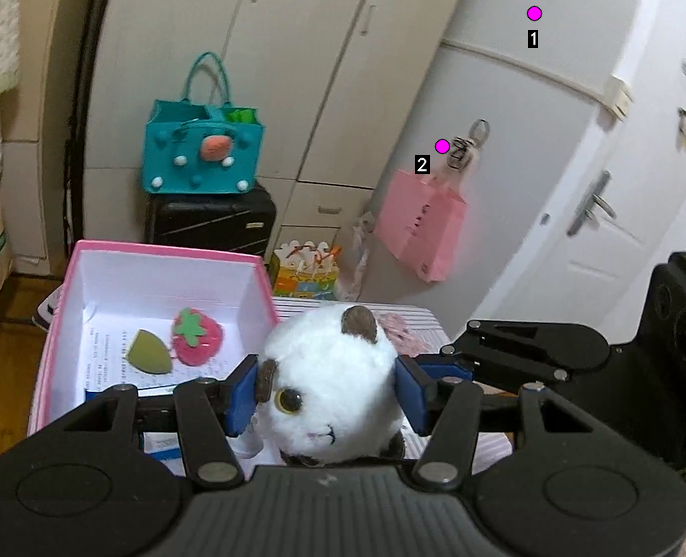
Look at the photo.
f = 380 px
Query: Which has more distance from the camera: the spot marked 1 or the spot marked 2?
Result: The spot marked 2.
